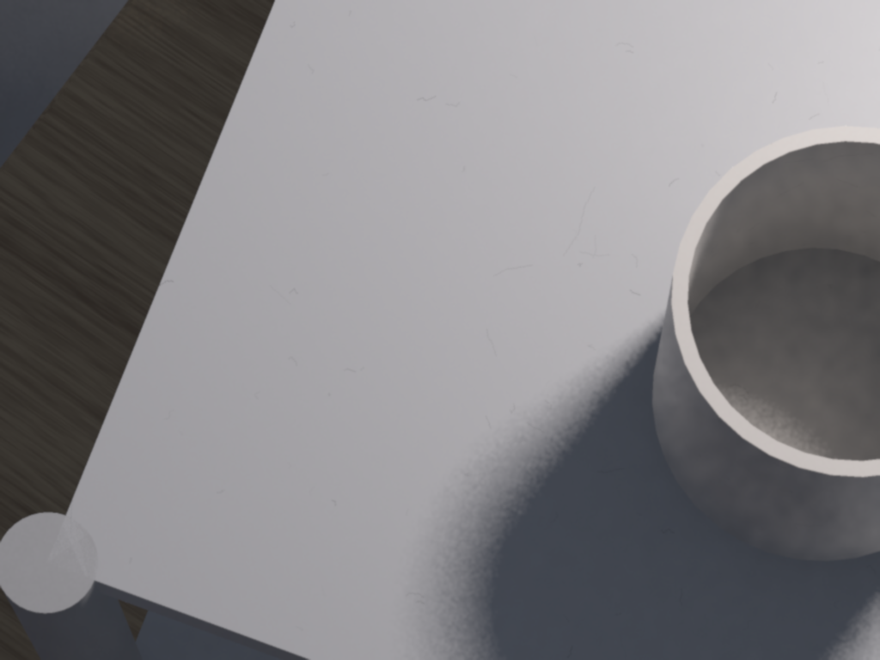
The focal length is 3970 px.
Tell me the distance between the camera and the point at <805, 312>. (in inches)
Roughly 32.2 in

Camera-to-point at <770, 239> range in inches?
Roughly 31.9 in

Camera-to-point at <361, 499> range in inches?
Roughly 32.0 in

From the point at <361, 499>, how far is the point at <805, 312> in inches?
Roughly 3.9 in

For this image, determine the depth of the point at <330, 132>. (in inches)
Roughly 32.8 in

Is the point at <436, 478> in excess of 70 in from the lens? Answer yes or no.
No

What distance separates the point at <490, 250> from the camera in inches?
Roughly 32.5 in

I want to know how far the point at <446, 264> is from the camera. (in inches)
Roughly 32.5 in

